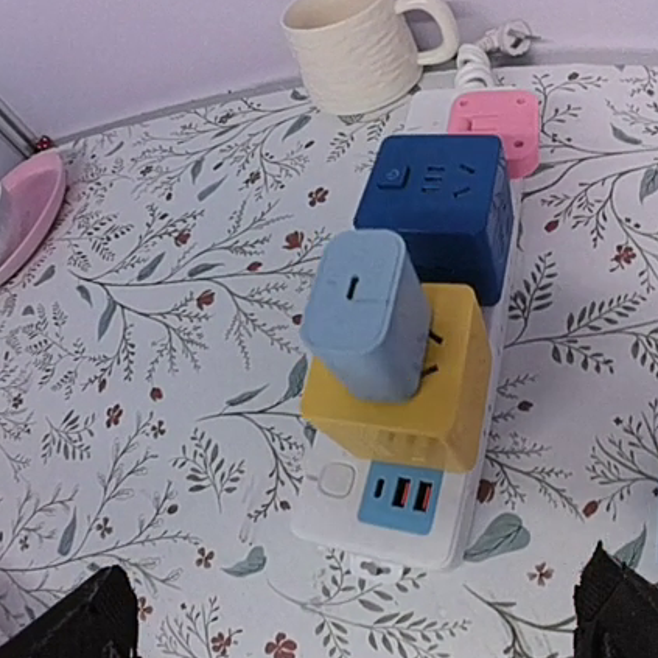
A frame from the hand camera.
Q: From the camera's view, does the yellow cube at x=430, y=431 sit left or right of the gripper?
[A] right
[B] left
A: A
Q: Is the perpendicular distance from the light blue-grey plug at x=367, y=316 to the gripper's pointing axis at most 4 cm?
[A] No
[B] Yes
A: B
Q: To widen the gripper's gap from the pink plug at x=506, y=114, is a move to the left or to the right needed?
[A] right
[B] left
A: B
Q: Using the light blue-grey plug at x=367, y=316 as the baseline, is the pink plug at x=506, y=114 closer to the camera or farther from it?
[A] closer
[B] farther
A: B
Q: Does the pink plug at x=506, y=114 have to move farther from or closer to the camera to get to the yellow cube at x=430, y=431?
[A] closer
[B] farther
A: A
